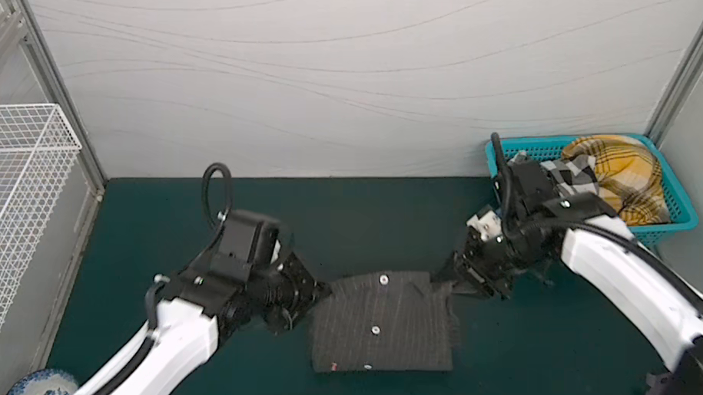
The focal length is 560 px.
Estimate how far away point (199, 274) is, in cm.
61.4
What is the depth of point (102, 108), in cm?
113.5
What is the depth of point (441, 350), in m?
0.886
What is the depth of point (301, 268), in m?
0.740
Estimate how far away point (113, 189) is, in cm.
125.6
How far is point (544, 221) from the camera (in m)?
0.641
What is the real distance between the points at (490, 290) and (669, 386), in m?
0.305
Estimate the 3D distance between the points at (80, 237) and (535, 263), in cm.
94.2
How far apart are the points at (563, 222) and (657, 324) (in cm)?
14.4
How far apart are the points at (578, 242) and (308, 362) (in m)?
0.481
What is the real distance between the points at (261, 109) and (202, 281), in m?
0.605
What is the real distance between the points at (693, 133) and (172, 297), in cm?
102.9
